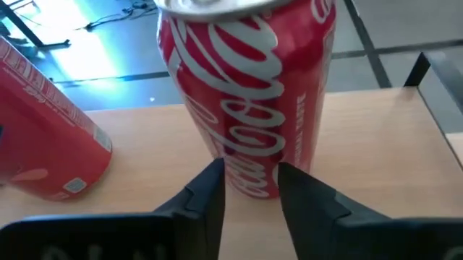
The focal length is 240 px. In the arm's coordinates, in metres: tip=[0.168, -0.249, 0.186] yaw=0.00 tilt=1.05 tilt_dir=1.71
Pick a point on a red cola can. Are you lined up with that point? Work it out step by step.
Red cola can: pixel (249, 94)
Spot straight below the gripper: (258, 170)
Gap right in the picture ~ 0.005 m (as if seen from straight overhead; perspective puts the point's pixel left of the landing spot)
Gap up in the picture ~ 0.001 m
Picture right, in the arm's axes = (cos(yaw), sin(yaw)) = (cos(0.00), sin(0.00)) = (1.000, 0.000)
Picture up, in the arm's axes = (-sin(yaw), cos(yaw)) = (0.000, 1.000)
Move = gap right * picture right + gap up * picture up = 0.005 * (1.000, 0.000) + 0.001 * (0.000, 1.000) = (0.005, 0.001) m
New position = tip + move = (0.168, -0.249) + (0.005, 0.001) = (0.173, -0.248) m
Length of the move = sqrt(0.005**2 + 0.001**2) = 0.005 m
Lined up (within 0.02 m)? 0.005 < 0.02, so yes
